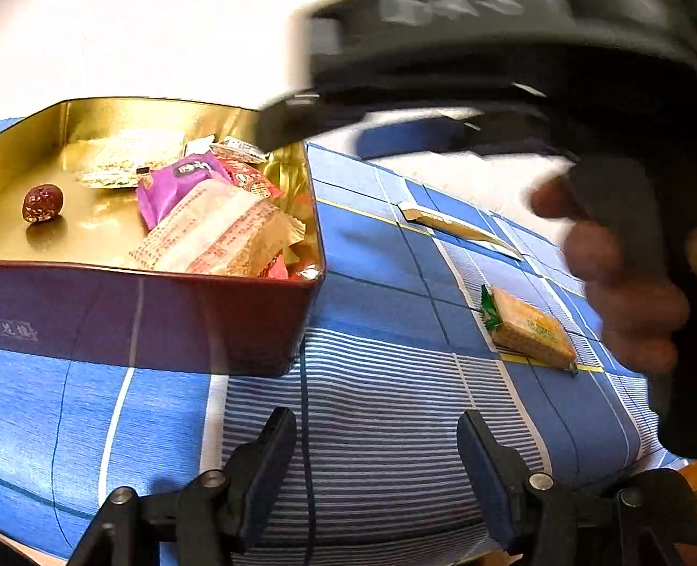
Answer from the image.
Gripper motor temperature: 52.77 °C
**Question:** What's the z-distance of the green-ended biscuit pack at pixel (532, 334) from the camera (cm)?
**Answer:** 21.8 cm

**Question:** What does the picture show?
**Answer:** A tin holding wrapped snacks sits on a patterned cloth, with two more packets lying beside it and a hand holding a black device at the right.

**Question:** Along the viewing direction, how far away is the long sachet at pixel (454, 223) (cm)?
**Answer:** 34.8 cm

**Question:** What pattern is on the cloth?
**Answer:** It has checks and stripes in blue and white, with thin dark and yellow lines.

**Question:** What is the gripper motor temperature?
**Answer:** 52.77 °C

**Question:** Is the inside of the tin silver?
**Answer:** No, it's gold.

